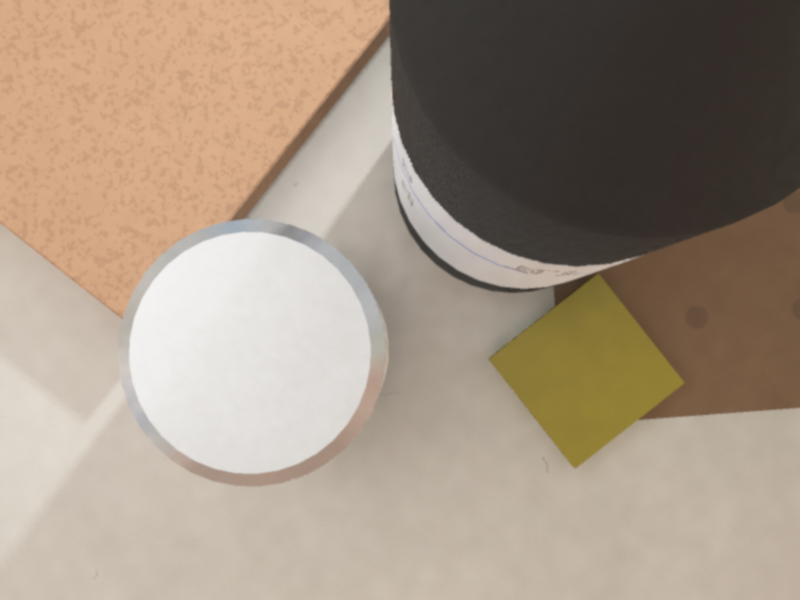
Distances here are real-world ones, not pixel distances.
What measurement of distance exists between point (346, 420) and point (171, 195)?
0.430 ft

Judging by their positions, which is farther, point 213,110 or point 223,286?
point 213,110

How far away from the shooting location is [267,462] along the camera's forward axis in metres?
0.319

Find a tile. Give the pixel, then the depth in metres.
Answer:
(586, 370), 0.423 metres

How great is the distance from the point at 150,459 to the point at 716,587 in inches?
8.34

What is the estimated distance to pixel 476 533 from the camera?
1.403 ft

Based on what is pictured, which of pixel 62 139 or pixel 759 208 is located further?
pixel 62 139

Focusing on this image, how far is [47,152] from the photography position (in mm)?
410

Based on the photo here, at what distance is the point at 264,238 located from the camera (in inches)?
12.64

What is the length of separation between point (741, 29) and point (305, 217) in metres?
0.288

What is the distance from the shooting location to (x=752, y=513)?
428mm

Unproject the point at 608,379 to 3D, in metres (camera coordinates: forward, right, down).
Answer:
(0.423, 0.075, 0.029)

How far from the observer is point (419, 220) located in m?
0.352

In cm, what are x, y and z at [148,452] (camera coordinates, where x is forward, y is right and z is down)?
(42.9, -9.2, 5.6)

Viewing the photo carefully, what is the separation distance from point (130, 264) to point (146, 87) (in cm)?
6.2

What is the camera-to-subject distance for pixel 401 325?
1.412 feet

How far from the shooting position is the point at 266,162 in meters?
0.410

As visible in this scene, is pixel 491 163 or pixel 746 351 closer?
pixel 491 163
